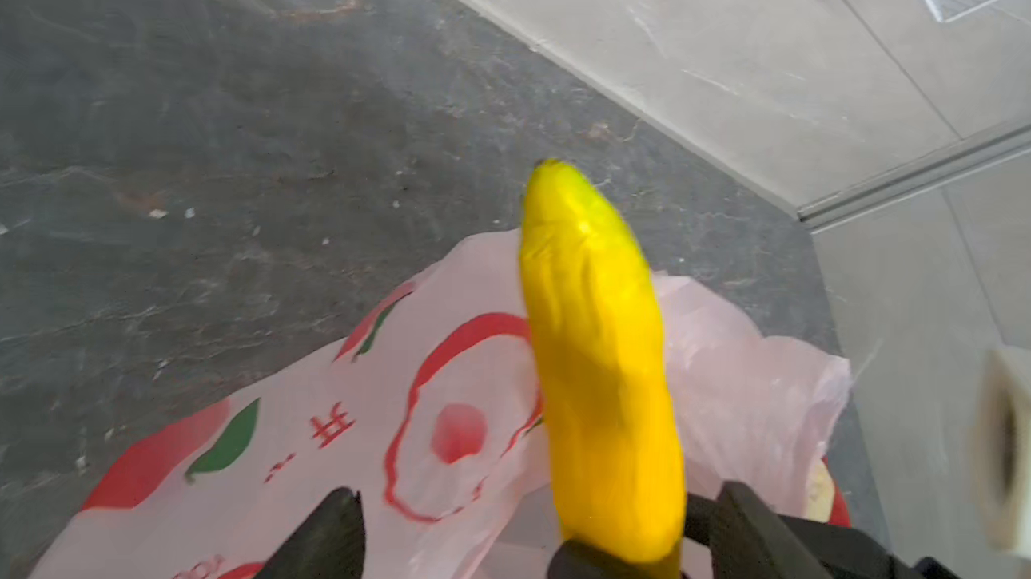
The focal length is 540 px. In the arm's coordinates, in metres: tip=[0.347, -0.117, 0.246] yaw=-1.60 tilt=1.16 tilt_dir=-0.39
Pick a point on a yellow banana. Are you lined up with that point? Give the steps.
Yellow banana: pixel (596, 323)
Going straight down, the gripper lands at: (377, 545)
Offset right in the picture ≈ 0.008 m
Offset up in the picture ≈ 0.033 m
Picture right, in the arm's axes = (cos(yaw), sin(yaw)) = (cos(-1.60), sin(-1.60)) = (-0.029, -1.000)
Picture up, in the arm's axes = (-sin(yaw), cos(yaw)) = (1.000, -0.029)
Move = offset right * picture right + offset up * picture up = 0.008 * (-0.029, -1.000) + 0.033 * (1.000, -0.029) = (0.033, -0.009) m
Goal = tip + move = (0.347, -0.117) + (0.033, -0.009) = (0.380, -0.126) m
Distance to move = sqrt(0.033^2 + (-0.009)^2) = 0.034 m
Lined up (within 0.02 m)? 0.034 >= 0.02, so no
